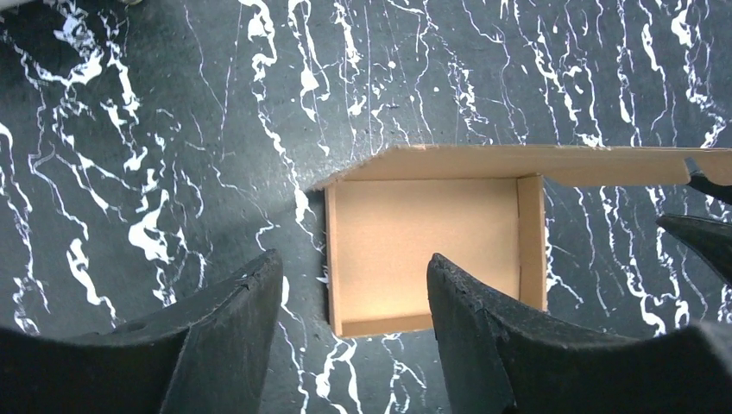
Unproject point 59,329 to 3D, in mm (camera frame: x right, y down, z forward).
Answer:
(-232, 92, 284)

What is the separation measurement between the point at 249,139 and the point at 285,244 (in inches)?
3.74

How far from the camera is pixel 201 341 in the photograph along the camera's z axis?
0.239 ft

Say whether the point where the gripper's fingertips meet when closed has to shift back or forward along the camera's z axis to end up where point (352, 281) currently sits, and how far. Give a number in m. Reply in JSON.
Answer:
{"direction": "forward", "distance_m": 0.188}

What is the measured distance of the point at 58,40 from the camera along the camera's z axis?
28.4cm

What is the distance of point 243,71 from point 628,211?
42.7 centimetres

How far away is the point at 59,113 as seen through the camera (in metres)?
0.284

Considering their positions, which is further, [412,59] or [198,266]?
[412,59]

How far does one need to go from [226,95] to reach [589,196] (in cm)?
37.8

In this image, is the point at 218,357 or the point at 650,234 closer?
the point at 218,357

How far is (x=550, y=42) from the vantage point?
0.387 metres

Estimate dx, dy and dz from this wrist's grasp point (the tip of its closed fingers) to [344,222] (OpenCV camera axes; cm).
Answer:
(-1.1, -0.7, 18.5)

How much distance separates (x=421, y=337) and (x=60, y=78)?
0.372 m

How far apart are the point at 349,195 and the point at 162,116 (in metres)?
0.167

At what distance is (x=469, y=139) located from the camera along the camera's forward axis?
36.5 cm

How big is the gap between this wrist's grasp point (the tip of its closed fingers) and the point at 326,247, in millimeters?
185

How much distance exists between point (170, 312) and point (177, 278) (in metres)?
0.247

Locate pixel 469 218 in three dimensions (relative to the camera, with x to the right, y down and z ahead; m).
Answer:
(0.107, 0.008, 0.364)

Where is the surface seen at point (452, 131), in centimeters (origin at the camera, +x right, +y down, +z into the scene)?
(9.0, -7.7, 36.1)

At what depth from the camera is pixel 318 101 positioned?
1.085ft

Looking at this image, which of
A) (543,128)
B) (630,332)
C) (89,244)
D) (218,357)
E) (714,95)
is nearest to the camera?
(218,357)

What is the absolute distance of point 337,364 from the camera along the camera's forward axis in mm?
335

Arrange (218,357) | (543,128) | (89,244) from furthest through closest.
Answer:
(543,128), (89,244), (218,357)

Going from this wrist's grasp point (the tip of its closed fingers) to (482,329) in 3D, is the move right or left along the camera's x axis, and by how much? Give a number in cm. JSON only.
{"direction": "right", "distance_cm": 3.0}

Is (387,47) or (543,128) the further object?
(543,128)

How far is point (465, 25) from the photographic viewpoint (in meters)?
0.364

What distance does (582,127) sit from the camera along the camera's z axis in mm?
396
